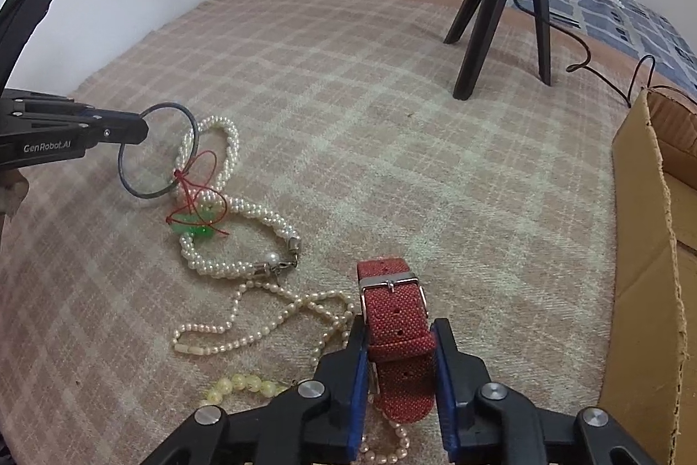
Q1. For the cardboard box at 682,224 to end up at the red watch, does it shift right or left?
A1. Left

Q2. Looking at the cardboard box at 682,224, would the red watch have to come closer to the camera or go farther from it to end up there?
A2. Farther

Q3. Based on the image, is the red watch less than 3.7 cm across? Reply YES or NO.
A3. YES

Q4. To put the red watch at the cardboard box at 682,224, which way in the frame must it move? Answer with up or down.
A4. Up

